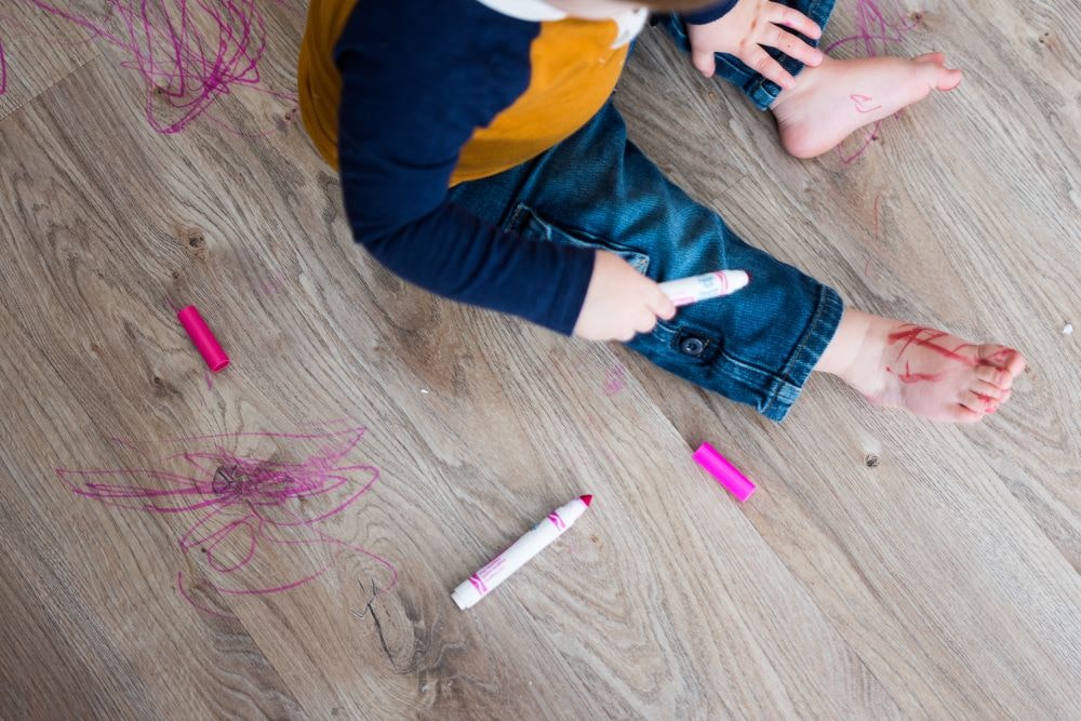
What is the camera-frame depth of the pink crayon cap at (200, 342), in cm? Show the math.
Edges: (183, 307), (223, 370)
Actual size across the line of sight ≈ 7.0 cm
Apparent size = √((223 - 183)² + (370 - 307)²) = 75 px
Focal length ≈ 850 px
Distance = focal length · actual size / apparent size = 850 · 7.0 / 75 = 79.3 cm
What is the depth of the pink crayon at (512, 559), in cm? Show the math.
Edges: (454, 604), (591, 495)
Actual size across the line of sight ≈ 16.1 cm
Apparent size = √((591 - 454)² + (604 - 495)²) = 175 px
Distance = focal length · actual size / apparent size = 850 · 16.1 / 175 = 78.2 cm
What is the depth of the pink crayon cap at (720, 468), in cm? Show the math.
Edges: (697, 448), (750, 496)
Actual size across the line of sight ≈ 6.8 cm
Apparent size = √((750 - 697)² + (496 - 448)²) = 72 px
Distance = focal length · actual size / apparent size = 850 · 6.8 / 72 = 80.3 cm
